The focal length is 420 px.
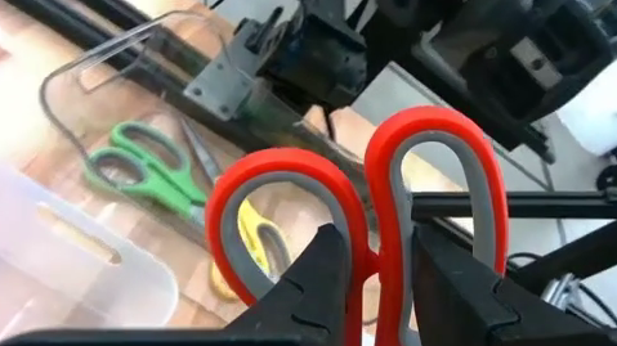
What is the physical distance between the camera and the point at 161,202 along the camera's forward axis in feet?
1.161

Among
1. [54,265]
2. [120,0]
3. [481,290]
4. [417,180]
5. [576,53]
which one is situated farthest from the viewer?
[417,180]

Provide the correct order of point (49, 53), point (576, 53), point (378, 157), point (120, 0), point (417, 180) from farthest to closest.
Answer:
point (417, 180)
point (120, 0)
point (49, 53)
point (576, 53)
point (378, 157)

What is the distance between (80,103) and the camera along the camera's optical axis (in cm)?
36.8

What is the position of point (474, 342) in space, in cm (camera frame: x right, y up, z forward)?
(2.6, -2.6, 6.2)

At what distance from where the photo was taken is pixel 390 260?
9.7 cm

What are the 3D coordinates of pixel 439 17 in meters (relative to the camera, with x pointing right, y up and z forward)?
(0.064, 0.076, 0.199)

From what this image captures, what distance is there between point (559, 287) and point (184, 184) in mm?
413

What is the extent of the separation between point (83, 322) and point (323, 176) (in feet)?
0.848

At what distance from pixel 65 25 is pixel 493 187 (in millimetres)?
418

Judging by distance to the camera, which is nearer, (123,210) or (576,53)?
(576,53)

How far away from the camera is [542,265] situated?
1.507 feet

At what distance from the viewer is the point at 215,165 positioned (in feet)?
1.318

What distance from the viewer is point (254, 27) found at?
0.525 metres

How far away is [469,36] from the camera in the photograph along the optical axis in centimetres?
17.6

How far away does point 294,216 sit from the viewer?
413mm

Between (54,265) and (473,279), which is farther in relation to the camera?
(54,265)

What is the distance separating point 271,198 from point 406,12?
0.825 feet

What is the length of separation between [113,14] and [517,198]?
0.443 meters

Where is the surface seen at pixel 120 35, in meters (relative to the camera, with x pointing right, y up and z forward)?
(-0.181, 0.133, 0.415)

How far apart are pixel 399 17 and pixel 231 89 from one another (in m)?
0.272

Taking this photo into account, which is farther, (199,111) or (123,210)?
(199,111)

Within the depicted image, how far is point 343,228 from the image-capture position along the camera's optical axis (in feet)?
0.313
